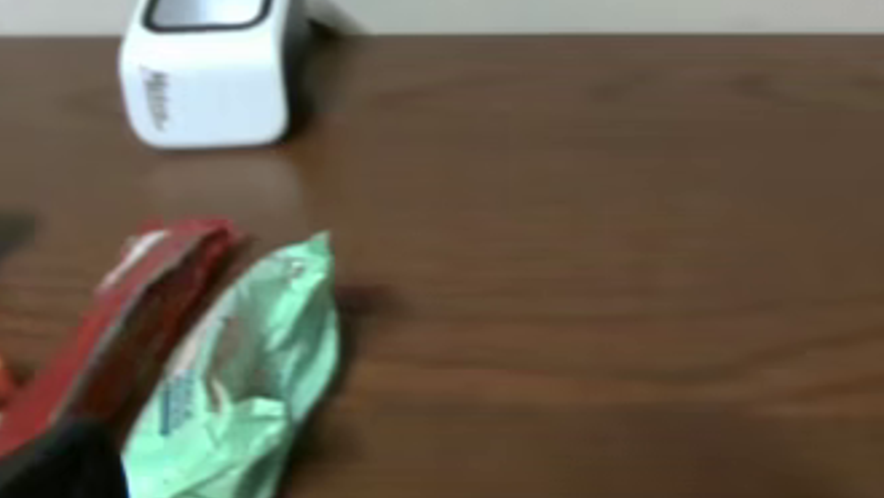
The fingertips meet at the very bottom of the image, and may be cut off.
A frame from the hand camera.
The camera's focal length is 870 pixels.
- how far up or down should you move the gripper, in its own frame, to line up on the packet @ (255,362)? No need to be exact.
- Down: 11 cm.
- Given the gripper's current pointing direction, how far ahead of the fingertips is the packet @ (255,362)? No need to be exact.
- 16 cm.
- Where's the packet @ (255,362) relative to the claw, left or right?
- Left.
